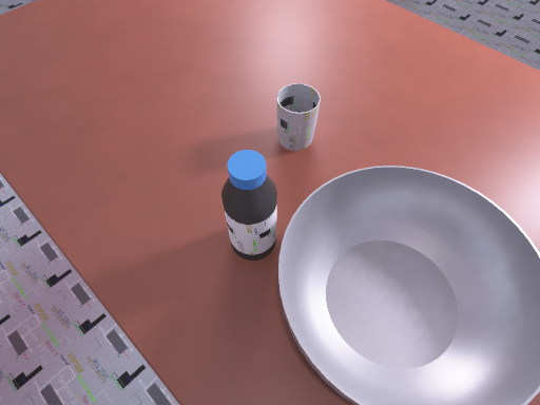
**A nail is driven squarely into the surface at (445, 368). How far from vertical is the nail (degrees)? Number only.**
31

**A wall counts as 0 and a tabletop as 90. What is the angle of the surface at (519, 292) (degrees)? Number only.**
26

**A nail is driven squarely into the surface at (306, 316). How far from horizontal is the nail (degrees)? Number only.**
49

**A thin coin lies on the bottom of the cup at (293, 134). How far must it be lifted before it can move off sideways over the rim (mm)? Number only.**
62

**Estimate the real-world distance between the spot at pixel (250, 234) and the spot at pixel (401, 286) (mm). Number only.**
159

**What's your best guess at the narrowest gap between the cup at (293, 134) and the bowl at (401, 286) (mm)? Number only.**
94

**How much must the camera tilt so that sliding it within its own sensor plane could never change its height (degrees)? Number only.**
33

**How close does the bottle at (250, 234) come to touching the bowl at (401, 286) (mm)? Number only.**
16

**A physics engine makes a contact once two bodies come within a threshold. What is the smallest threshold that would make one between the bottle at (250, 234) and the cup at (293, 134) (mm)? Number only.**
106

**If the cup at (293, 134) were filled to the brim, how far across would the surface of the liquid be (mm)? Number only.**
47

